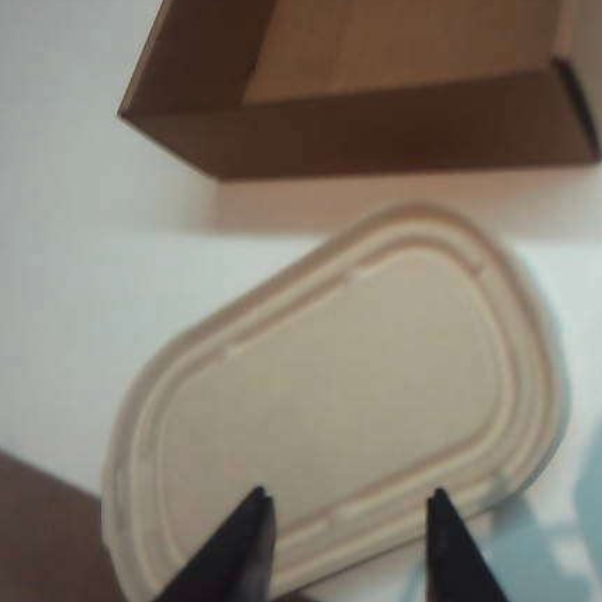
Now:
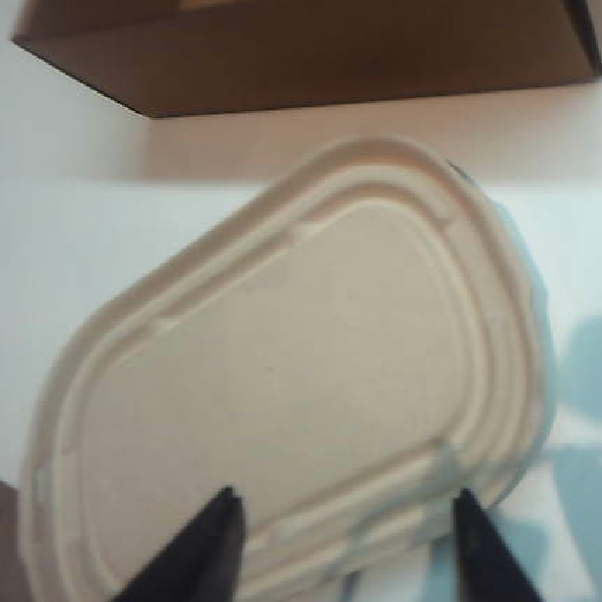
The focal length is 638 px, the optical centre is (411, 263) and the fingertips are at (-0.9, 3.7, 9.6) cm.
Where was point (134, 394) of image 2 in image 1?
[205, 407]
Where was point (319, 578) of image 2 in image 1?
[372, 553]
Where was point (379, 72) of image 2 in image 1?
[422, 150]
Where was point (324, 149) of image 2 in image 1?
[376, 210]
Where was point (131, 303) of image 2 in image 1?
[203, 332]
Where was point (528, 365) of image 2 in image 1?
[548, 382]
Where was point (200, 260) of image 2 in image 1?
[267, 297]
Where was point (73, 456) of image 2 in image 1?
[149, 460]
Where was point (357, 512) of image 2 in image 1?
[407, 498]
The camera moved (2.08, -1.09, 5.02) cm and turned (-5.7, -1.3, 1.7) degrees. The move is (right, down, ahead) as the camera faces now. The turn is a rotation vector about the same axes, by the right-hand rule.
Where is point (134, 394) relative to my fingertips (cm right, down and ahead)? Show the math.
In image 1: (205, 407)
Lens distortion: small
Without the rotation = (205, 407) rotated by (5.7, 1.3, -1.7) degrees = (228, 346)
Shift in x = 228 − 134 = 94 px
Pixels from centre = 228 − 411 = -183 px
Depth = (focal length × move right − pixels from centre × move ahead) ÷ shift = (638 × 2.08 − (-183) × 5.02) ÷ 94 = (1327.04 − (-918.66)) ÷ 94 = 2245.7 ÷ 94 = 23.9 cm
Right of the camera = (x − centre x) × depth ÷ focal length = (134 − 411) × 23.9 ÷ 638 = -10.4 cm
Down from the camera = (y − centre y) × depth ÷ focal length = (394 − 263) × 23.9 ÷ 638 = 4.9 cm
Offset = (right, down, depth) − fingertips = (-10.4, 4.9, 23.9) − (-0.9, 3.7, 9.6) = (-9.5, 1.2, 14.3) cm
Between the fingers? no
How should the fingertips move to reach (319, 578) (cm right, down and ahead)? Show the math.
In image 1: (372, 553)
Lens distortion: small
Without the rotation = (372, 553) rotated by (5.7, 1.3, -1.7) degrees = (395, 480)
Shift in y = 480 − 578 = -98 px
Pixels from centre = 480 − 263 = 217 px
Depth = (focal length × move down − pixels from centre × move ahead) ÷ shift = (638 × (-1.09) − 217 × 5.02) ÷ (-98) = (-695.42 − 1089.34) ÷ (-98) = -1784.76 ÷ (-98) = 18.2 cm
Right of the camera = (x − centre x) × depth ÷ focal length = (319 − 411) × 18.2 ÷ 638 = -2.6 cm
Down from the camera = (y − centre y) × depth ÷ focal length = (578 − 263) × 18.2 ÷ 638 = 9.0 cm
Offset = (right, down, depth) − fingertips = (-2.6, 9.0, 18.2) − (-0.9, 3.7, 9.6) = (-1.7, 5.3, 8.6) cm
Between the fingers? no
